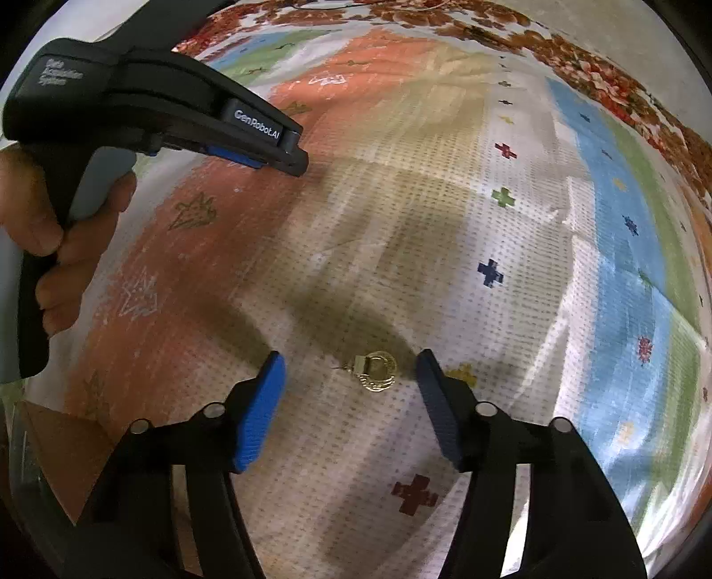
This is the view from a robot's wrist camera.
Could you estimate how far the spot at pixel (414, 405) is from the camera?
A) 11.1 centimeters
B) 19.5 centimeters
A) 11.1 centimeters
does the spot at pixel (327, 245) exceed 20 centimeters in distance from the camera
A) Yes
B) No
B) No
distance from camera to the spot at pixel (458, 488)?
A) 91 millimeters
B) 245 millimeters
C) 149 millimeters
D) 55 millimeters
A) 91 millimeters
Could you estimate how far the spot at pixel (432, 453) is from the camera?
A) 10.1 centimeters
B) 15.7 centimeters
A) 10.1 centimeters
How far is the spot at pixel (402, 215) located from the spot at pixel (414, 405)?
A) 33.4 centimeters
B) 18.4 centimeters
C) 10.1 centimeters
C) 10.1 centimeters
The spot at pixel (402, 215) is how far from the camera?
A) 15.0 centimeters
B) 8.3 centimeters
A) 15.0 centimeters
